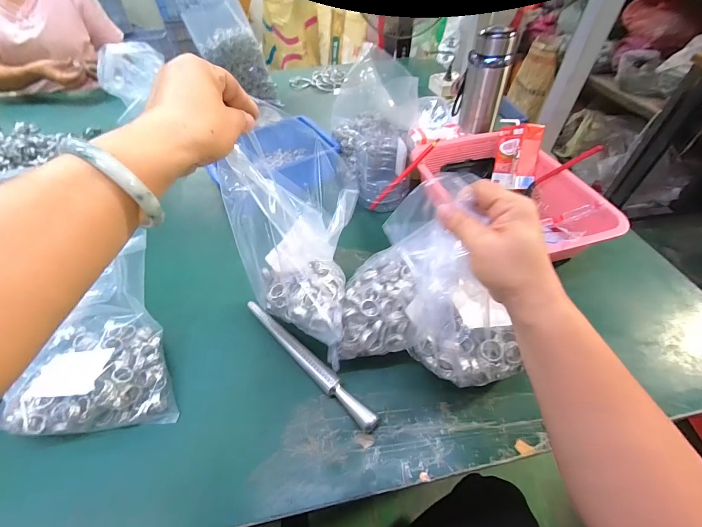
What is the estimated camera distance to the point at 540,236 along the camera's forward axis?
247 mm

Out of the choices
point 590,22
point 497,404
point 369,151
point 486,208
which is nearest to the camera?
point 486,208

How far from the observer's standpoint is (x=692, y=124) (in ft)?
4.38

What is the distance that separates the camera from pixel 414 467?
1.100ft

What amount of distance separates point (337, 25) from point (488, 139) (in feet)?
6.34

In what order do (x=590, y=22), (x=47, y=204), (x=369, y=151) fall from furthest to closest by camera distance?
(x=369, y=151)
(x=590, y=22)
(x=47, y=204)

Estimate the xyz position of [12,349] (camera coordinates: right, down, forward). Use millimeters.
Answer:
(-180, 46, 171)

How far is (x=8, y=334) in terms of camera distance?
167 millimetres

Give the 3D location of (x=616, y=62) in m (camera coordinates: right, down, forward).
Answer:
(1.208, -0.915, 1.465)

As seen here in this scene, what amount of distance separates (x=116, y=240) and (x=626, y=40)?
208.0cm

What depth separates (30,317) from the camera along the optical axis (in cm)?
17.6

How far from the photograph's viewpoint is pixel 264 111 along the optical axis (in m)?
0.88

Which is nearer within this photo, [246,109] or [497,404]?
[246,109]

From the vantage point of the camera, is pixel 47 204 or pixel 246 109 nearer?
pixel 47 204

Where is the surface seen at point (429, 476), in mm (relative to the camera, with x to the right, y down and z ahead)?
(81, 218, 331)

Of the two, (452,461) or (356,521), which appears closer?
(452,461)

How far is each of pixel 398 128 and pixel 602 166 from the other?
1495mm

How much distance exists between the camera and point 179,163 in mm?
221

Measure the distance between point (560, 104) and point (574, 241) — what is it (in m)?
0.25

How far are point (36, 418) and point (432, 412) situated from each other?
1.379 ft

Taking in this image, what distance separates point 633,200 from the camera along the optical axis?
1.66 meters

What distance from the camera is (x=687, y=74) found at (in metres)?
1.16

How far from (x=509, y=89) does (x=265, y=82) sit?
1577mm
